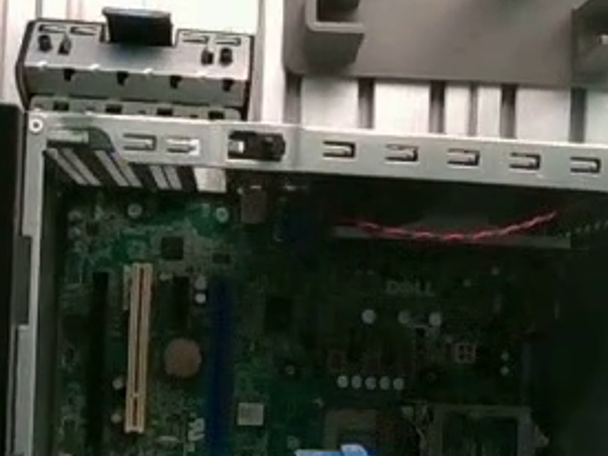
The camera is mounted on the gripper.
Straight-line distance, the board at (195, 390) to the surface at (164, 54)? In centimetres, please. 18.0 centimetres
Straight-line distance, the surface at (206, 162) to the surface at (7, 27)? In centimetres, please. 22.8 centimetres
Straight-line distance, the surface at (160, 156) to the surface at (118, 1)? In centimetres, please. 20.9 centimetres
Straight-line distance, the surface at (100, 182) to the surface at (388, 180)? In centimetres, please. 18.6 centimetres
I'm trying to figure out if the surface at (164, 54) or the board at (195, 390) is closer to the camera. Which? the surface at (164, 54)
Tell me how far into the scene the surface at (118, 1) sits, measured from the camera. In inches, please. 19.1 inches
